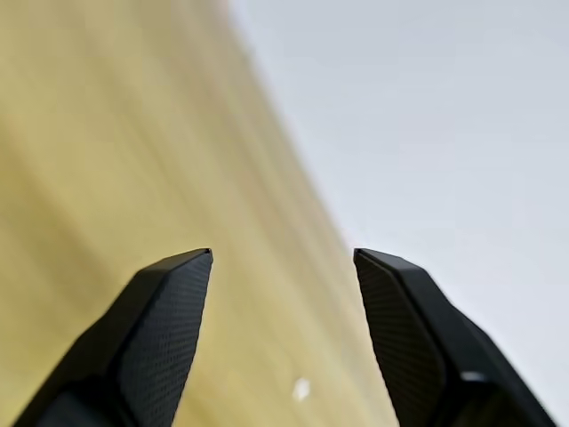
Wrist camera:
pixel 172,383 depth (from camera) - 7 centimetres
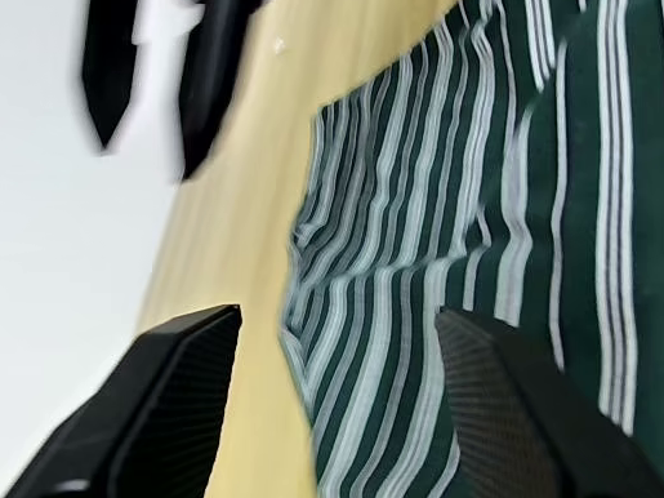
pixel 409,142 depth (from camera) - 26 centimetres
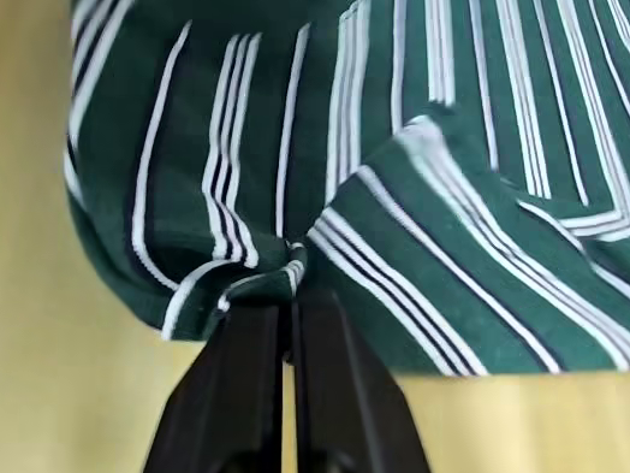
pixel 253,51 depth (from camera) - 14 centimetres
